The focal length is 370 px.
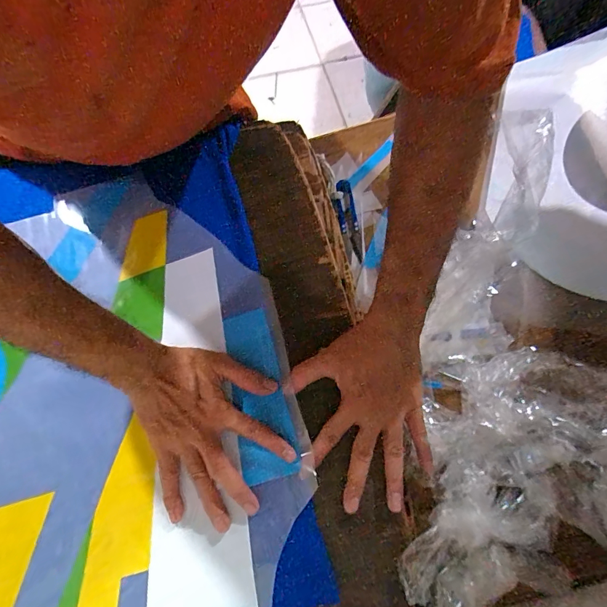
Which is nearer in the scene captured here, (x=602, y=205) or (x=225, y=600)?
(x=225, y=600)

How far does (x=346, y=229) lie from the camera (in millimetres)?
496

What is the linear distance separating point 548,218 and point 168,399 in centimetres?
49.1

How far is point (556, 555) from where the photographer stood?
353 mm

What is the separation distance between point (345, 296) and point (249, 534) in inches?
10.44

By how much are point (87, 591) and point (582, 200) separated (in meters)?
0.672

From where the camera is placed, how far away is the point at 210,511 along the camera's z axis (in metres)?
0.358

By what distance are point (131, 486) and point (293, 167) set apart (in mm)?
413

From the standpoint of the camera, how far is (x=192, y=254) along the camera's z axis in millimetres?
451

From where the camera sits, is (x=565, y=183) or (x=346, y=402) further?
(x=565, y=183)

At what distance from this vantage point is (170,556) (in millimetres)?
357

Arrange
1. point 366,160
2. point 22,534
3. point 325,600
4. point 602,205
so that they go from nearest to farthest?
1. point 325,600
2. point 22,534
3. point 602,205
4. point 366,160

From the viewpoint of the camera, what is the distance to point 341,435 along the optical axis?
372 millimetres

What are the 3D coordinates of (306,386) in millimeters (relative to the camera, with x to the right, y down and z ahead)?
(4, 86, 383)

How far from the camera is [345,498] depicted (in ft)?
1.183

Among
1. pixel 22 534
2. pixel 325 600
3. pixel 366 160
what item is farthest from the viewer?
pixel 366 160

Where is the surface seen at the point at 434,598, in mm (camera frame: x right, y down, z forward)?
(116, 261, 329)

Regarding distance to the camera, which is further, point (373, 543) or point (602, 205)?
point (602, 205)

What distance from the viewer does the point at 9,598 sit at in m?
0.356

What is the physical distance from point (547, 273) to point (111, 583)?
0.576 meters

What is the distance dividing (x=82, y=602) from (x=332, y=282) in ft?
1.315

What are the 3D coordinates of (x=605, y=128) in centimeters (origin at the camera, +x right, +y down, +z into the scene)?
(36.9, -21.3, 45.3)

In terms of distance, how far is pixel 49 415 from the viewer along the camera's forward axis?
1.376 feet
